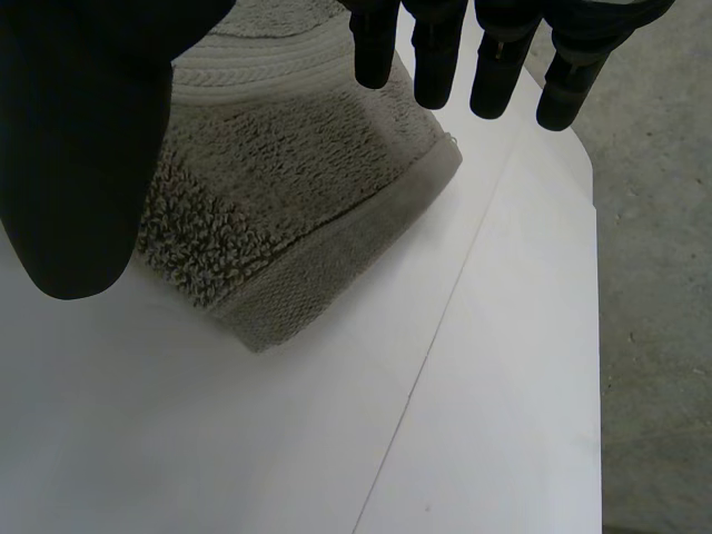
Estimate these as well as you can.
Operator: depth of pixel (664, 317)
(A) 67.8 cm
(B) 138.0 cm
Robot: (A)
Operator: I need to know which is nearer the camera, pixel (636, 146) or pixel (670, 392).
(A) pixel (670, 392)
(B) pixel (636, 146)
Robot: (B)
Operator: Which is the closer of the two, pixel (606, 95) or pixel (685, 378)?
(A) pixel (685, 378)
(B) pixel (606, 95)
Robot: (B)
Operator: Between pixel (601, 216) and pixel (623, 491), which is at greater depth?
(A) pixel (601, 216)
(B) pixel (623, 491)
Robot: (B)
